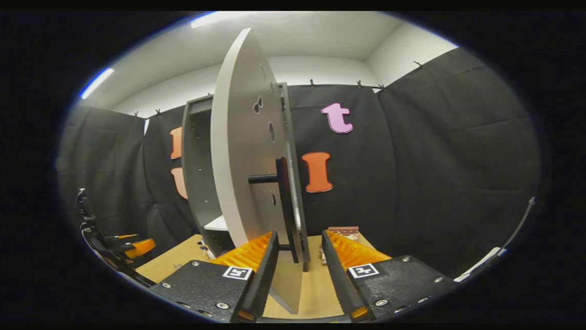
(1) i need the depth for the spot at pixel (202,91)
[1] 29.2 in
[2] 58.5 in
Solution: 2
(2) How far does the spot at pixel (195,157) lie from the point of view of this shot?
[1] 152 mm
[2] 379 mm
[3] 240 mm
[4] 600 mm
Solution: 4
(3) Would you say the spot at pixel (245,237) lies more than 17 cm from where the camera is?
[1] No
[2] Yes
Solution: 1
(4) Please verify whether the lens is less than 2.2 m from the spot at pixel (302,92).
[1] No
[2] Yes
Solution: 2
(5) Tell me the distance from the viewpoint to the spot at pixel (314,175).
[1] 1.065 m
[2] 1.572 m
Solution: 1
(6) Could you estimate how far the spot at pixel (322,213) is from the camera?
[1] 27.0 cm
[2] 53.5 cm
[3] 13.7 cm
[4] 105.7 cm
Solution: 4
